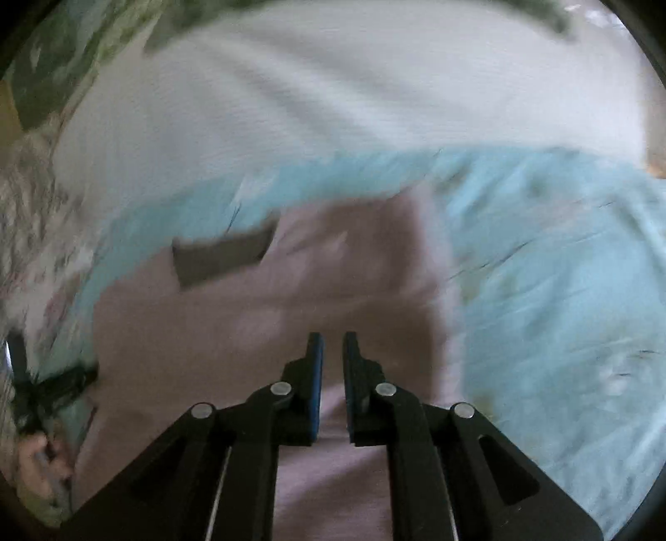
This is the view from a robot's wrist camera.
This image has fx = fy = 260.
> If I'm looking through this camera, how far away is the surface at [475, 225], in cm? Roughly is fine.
19 cm
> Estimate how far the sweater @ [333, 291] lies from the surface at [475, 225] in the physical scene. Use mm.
135 mm
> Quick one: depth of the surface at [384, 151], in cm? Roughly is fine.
29 cm
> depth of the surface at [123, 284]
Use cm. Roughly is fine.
29 cm
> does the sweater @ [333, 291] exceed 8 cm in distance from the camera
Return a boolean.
True
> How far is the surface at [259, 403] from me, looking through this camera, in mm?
68 mm
